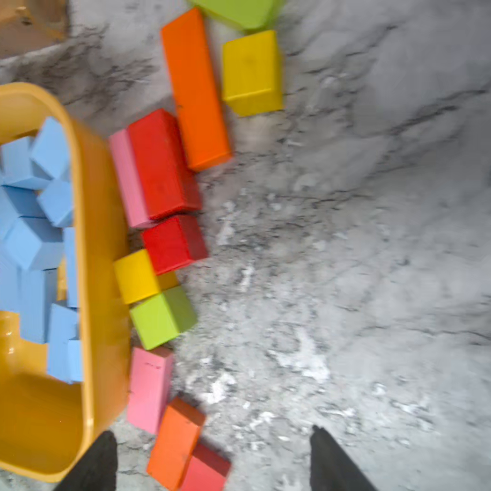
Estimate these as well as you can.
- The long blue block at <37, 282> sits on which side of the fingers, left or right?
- Left
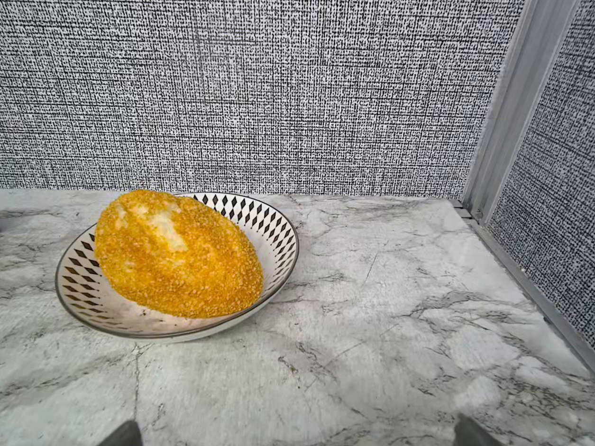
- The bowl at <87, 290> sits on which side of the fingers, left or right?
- Left
